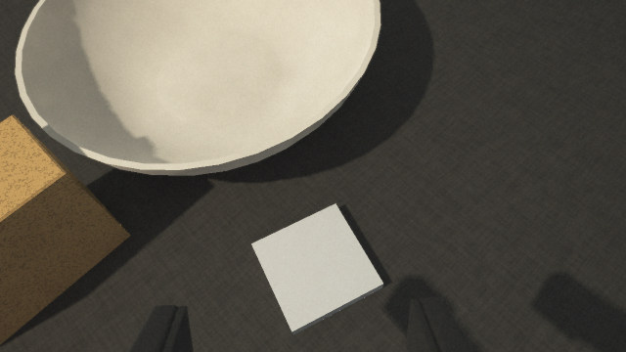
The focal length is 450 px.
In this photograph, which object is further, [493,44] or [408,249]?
[493,44]

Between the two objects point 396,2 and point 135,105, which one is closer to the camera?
point 135,105

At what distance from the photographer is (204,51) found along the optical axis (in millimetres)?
283

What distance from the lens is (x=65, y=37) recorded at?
10.05 inches

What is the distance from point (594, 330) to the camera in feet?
0.63

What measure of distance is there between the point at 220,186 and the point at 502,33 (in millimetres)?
198

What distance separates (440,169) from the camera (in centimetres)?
23.5

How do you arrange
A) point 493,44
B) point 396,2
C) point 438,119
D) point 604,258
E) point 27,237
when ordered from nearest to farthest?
point 27,237
point 604,258
point 438,119
point 493,44
point 396,2

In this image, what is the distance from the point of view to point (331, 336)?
0.641ft

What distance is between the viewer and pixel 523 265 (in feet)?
0.68

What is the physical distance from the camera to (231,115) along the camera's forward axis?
0.838 feet

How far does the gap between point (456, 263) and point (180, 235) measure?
0.13m

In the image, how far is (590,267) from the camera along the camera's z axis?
20.4 centimetres

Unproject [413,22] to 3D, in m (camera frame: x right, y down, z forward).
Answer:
(0.065, -0.099, 0.291)

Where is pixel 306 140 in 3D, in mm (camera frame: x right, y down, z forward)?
(-4, -20, 249)

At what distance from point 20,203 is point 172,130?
9.8 cm

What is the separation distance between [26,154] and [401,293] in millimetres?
167

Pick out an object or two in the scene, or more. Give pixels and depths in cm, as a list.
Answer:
- box [44,227]: 18.0 cm
- tile [316,268]: 20.4 cm
- bowl [190,76]: 27.2 cm
